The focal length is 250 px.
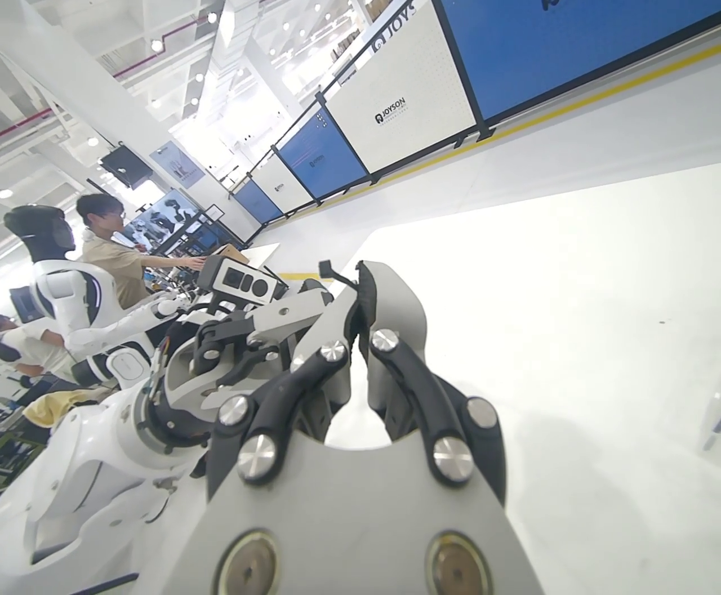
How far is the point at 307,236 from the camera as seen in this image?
339.8cm

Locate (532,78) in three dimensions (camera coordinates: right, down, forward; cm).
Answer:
(112.5, -144.8, 180.1)

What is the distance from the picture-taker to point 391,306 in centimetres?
10.5

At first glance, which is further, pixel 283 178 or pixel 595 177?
pixel 283 178

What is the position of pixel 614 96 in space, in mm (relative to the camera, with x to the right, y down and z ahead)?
(1471, -1130, 1542)

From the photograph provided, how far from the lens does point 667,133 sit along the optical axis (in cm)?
117.6

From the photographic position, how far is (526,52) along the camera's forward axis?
5.583 ft

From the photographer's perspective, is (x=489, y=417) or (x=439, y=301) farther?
(x=439, y=301)

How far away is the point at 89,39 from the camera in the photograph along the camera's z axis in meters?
3.00

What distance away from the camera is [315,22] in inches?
160.94

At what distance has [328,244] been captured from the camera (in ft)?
9.28

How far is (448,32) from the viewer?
1.81m

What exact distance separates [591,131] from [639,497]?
78.18 inches

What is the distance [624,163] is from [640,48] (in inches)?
35.86

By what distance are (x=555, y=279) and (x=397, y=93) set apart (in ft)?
8.61

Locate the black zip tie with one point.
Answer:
(325, 269)

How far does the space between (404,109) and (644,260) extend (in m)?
2.65

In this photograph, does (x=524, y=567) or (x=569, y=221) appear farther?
(x=569, y=221)
